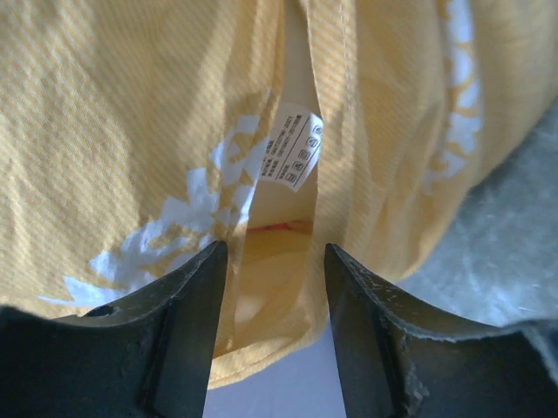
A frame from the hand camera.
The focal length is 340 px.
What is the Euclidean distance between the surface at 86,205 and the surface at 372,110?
about 0.121 m
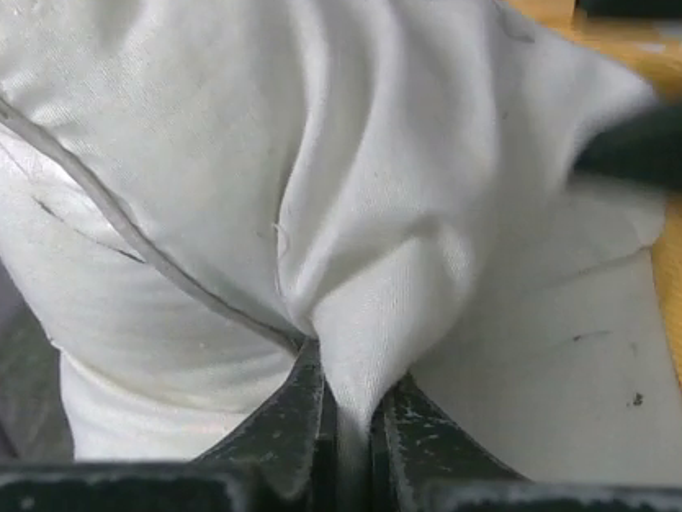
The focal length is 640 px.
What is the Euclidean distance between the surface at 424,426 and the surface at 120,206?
about 0.071 m
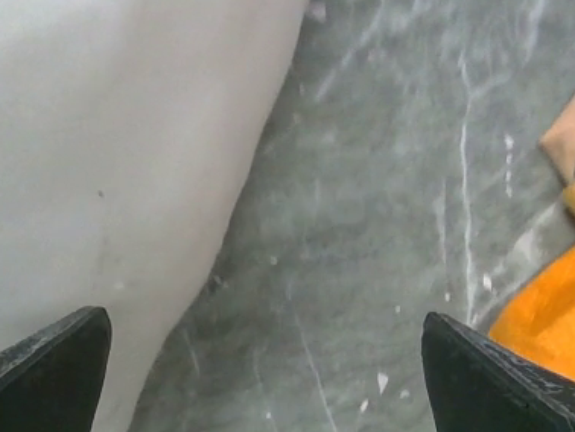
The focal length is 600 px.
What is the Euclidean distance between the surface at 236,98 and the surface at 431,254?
about 0.130 m
